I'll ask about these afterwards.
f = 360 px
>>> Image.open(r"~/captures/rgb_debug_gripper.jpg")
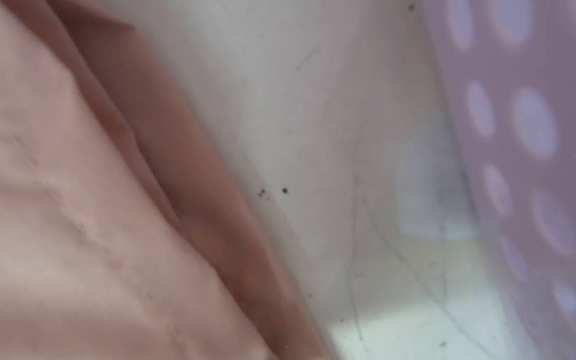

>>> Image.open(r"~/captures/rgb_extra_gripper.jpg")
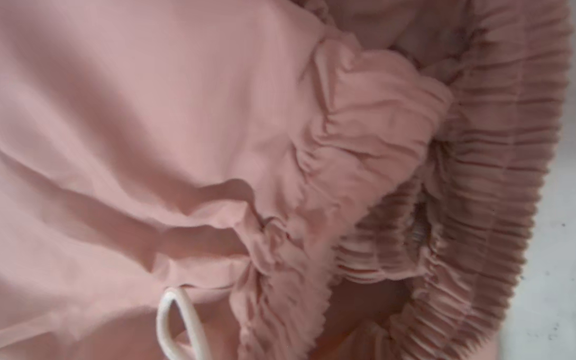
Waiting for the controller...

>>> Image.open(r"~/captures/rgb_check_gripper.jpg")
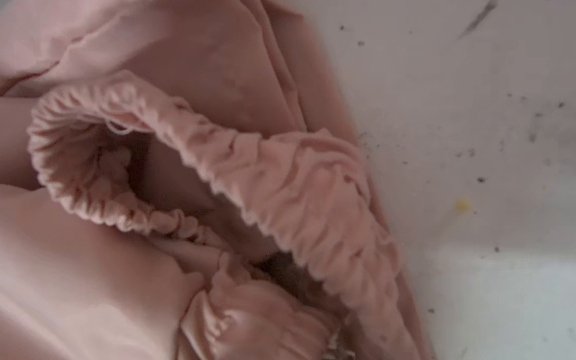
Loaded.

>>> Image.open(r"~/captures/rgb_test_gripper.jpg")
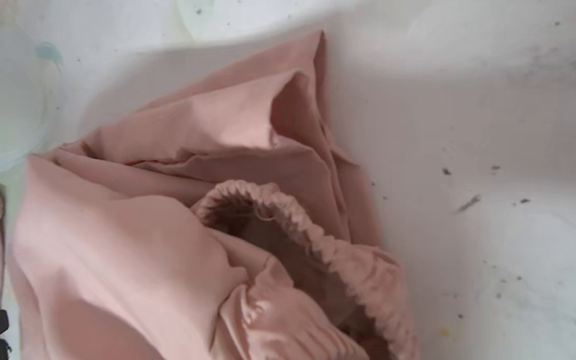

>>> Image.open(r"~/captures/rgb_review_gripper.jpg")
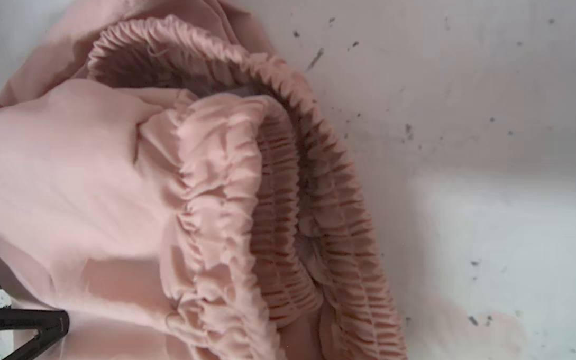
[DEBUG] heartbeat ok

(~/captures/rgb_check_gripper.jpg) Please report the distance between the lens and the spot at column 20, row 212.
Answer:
11.6 centimetres
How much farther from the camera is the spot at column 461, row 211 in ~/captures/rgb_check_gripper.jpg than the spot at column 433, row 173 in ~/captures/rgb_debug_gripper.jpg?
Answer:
2.1 centimetres
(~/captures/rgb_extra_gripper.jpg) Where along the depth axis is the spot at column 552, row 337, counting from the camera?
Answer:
15.2 centimetres
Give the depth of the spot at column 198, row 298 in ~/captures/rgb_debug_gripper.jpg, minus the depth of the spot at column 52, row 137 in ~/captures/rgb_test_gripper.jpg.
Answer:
-22.5 centimetres
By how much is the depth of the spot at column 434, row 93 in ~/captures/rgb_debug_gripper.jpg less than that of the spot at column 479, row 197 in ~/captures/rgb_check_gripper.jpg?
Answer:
2.4 centimetres
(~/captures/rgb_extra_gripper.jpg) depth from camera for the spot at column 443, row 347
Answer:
10.7 centimetres
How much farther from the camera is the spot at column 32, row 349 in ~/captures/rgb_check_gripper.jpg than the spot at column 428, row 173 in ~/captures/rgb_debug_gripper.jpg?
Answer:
3.4 centimetres
